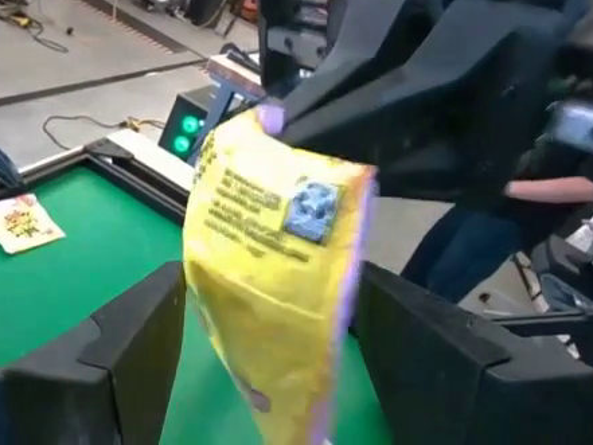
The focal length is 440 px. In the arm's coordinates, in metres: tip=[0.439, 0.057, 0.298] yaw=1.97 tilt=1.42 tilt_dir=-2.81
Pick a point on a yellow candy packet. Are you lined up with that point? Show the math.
Yellow candy packet: at (277, 244)
Spot straight below the gripper: (273, 282)
Offset right in the image ≈ -0.008 m
Offset up in the image ≈ -0.009 m, ignoring height (the point only appears above the landing spot because of the viewpoint)
Image right, in the arm's axes = (cos(yaw), sin(yaw)) = (cos(1.97), sin(1.97)) = (-0.389, 0.921)
Image up, in the arm's axes = (-sin(yaw), cos(yaw)) = (-0.921, -0.389)
Move = offset right × image right + offset up × image up = -0.008 × (-0.389, 0.921) + (-0.009) × (-0.921, -0.389) = (0.011, -0.004) m
New position = tip + move = (0.439, 0.057) + (0.011, -0.004) = (0.450, 0.053) m
Length of the move = √(0.011² + (-0.004)²) = 0.012 m
Lined up (within 0.02 m)? 0.012 < 0.02, so yes
